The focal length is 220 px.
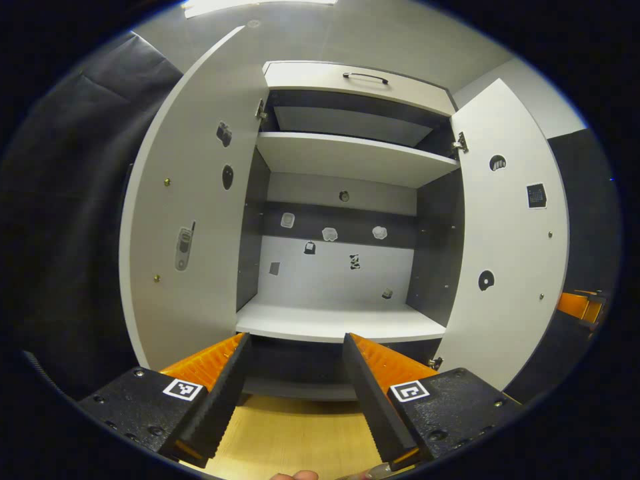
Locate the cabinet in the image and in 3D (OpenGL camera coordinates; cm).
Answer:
(341,199), at (6.6, 13.7, -62.8)

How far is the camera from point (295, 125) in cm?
57.7

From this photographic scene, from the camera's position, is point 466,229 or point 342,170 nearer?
point 466,229

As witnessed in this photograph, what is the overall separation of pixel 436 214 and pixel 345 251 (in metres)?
0.290

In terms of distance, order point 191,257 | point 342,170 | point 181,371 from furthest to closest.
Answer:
point 342,170
point 191,257
point 181,371

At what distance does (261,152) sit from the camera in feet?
1.542

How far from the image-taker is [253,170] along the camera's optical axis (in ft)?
1.427

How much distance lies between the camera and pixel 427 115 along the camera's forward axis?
409 mm

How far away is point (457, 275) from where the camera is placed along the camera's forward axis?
0.381 m

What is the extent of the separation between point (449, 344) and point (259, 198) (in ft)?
1.940

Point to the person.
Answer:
(298, 479)

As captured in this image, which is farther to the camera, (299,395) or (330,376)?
(330,376)

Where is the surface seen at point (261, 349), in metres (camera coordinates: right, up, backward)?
(-0.166, -0.364, -0.534)

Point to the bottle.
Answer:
(365, 474)

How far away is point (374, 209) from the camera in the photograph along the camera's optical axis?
63.0 cm

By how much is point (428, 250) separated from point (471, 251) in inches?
7.63

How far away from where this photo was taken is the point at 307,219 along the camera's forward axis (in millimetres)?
624

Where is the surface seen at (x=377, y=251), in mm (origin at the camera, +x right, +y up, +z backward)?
(175, -37, -628)

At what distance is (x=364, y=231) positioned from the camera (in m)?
0.628

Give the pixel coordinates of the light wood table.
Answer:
[287, 433]

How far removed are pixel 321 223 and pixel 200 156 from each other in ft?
1.511
